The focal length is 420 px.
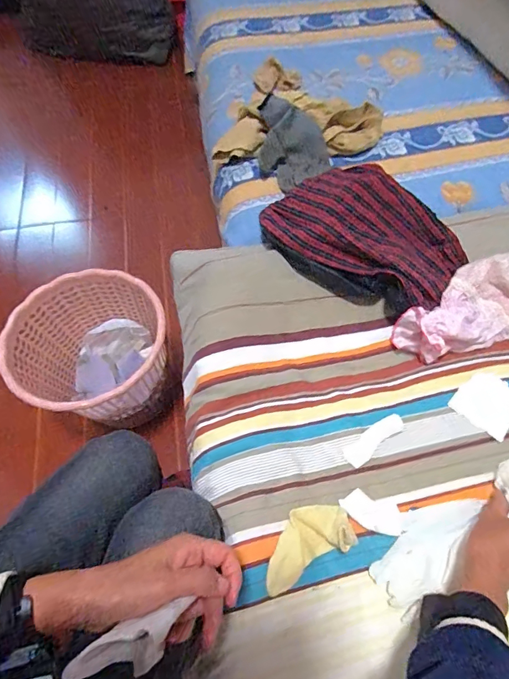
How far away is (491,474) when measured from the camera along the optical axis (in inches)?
18.47

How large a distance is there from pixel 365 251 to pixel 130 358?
54.2 centimetres

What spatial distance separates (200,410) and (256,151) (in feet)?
1.535

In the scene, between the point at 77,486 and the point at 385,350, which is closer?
the point at 77,486

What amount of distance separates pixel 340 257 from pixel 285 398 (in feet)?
0.691

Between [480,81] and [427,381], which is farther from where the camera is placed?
[480,81]

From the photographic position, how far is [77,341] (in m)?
0.932

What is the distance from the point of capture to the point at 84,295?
87.6 centimetres

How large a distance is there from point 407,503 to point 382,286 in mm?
281

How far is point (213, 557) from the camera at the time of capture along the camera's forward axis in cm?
36.4

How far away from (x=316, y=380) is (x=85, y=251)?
1033mm

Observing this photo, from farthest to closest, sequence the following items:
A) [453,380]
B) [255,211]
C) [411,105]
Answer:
[411,105] → [255,211] → [453,380]

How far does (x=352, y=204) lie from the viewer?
0.577 meters

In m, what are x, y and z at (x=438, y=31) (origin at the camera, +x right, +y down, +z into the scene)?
(0.410, -0.678, 0.885)

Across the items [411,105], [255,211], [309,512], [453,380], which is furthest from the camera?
[411,105]

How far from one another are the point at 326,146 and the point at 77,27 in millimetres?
1133

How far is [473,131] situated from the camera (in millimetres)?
752

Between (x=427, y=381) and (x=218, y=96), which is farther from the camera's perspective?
(x=218, y=96)

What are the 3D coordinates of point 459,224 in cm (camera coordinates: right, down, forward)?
(32.8, -18.2, 63.0)

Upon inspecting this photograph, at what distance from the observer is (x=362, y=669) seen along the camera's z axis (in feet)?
1.310

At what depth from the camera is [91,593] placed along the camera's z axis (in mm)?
323

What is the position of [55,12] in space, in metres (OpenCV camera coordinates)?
(-0.594, -0.998, 1.362)

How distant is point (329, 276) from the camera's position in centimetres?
59.4
